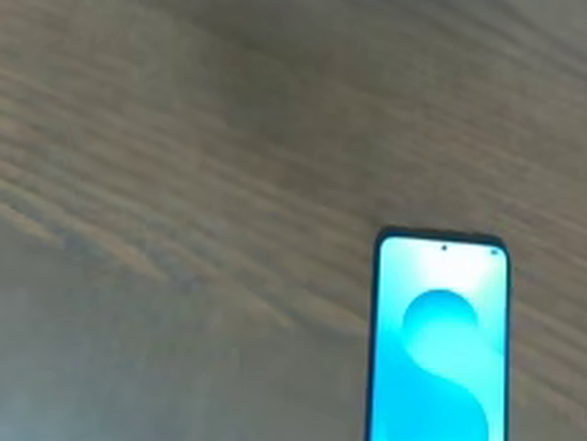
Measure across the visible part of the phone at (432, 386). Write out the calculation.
True span ≈ 7.4 cm
Edges: (368, 383), (506, 390)
Span in pixels = √((506 - 368)² + (390 - 383)²) = 138 px
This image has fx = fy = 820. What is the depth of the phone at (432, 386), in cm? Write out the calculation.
Depth = focal length × true span / span in pixels = 820 × 7.4 / 138 = 44.0 cm
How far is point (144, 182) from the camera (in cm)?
44.9
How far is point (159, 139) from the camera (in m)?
0.455
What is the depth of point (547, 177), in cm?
47.3
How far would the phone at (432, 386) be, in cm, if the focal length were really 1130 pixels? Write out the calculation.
Depth = focal length × true span / span in pixels = 1130 × 7.4 / 138 = 60.6 cm
